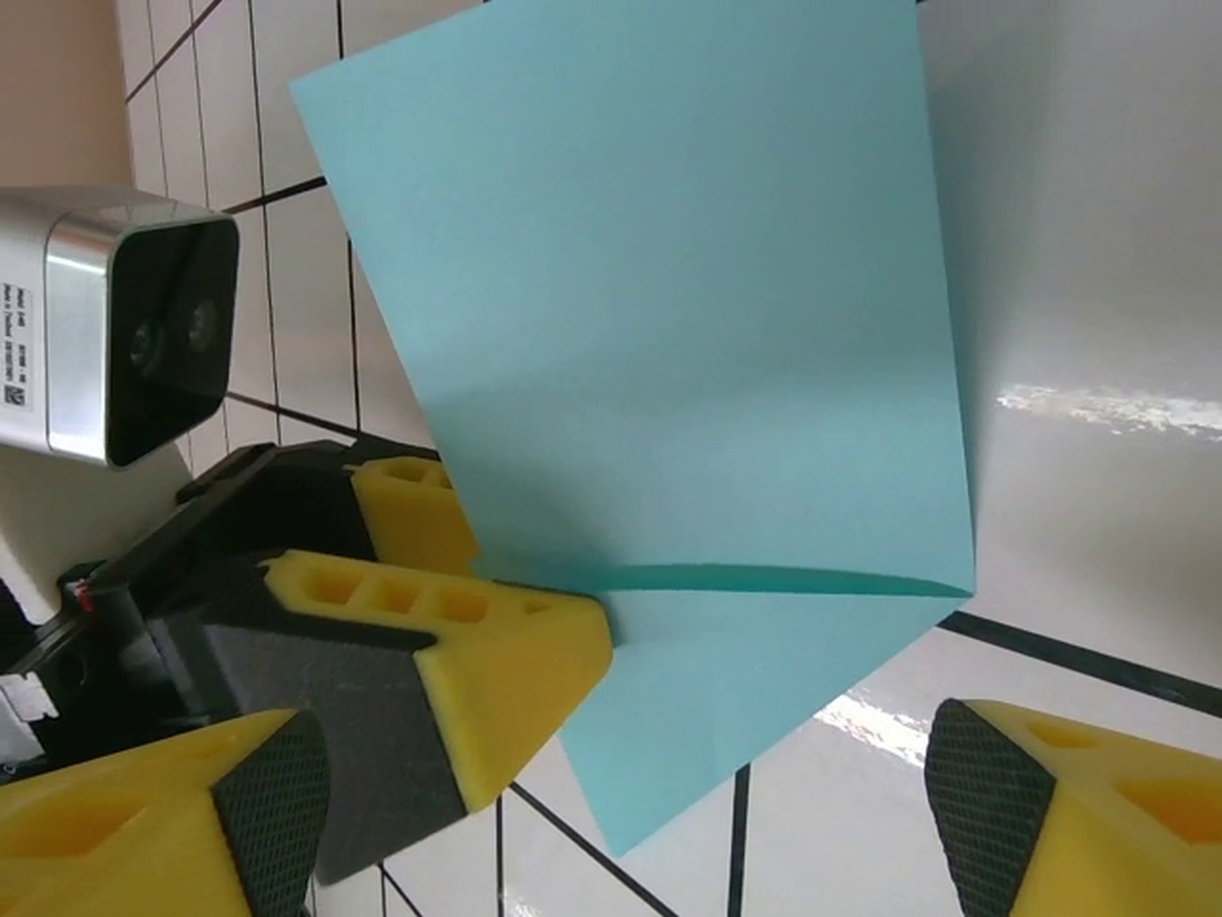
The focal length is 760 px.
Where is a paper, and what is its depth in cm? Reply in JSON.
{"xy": [642, 220], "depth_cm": 11.6}
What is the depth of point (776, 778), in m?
0.16
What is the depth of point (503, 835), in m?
0.25
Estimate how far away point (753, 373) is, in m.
0.12
